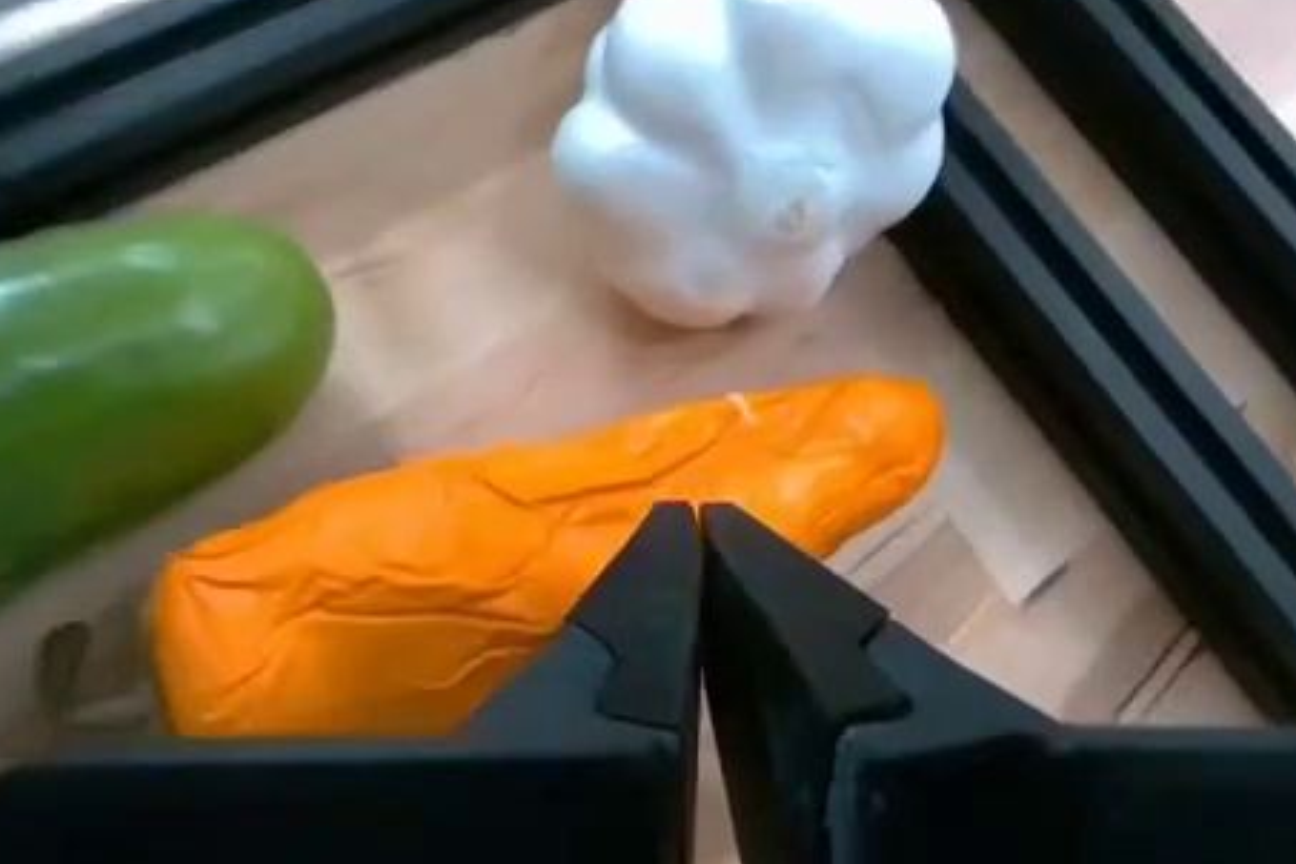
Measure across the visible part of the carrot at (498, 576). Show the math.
True size ≈ 11.2 cm
Edge pixels: (158, 671), (936, 455)
Size in pixels = √((936 - 158)² + (671 - 455)²) = 807 px
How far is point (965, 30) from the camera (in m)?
0.197
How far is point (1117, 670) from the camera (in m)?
0.161
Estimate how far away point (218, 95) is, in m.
0.147
